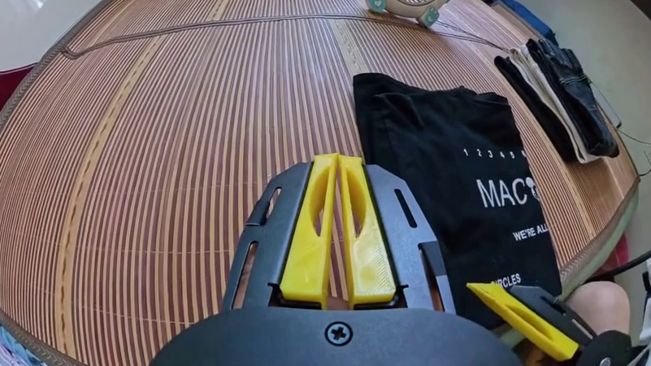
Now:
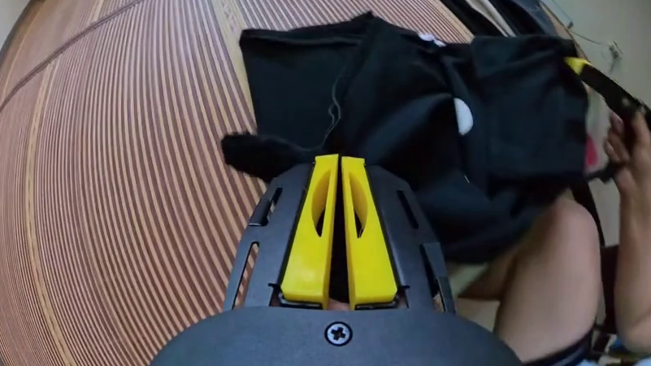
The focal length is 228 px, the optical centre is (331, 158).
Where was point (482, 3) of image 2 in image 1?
[551, 99]
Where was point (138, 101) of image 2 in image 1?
[265, 102]
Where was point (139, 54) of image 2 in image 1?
[267, 64]
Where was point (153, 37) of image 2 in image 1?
[282, 54]
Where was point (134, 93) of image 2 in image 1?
[261, 94]
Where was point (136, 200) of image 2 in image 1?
[246, 185]
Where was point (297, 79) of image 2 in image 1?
[413, 130]
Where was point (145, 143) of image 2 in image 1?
[268, 139]
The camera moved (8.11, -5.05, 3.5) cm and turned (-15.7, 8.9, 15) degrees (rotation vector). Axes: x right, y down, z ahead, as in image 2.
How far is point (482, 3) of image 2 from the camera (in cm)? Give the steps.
In image 1: (551, 99)
Lens distortion: too large to triangulate
Estimated depth ~ 33.2 cm
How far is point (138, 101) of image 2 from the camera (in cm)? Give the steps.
In image 1: (265, 102)
Lens distortion: too large to triangulate
Estimated depth ~ 22.2 cm
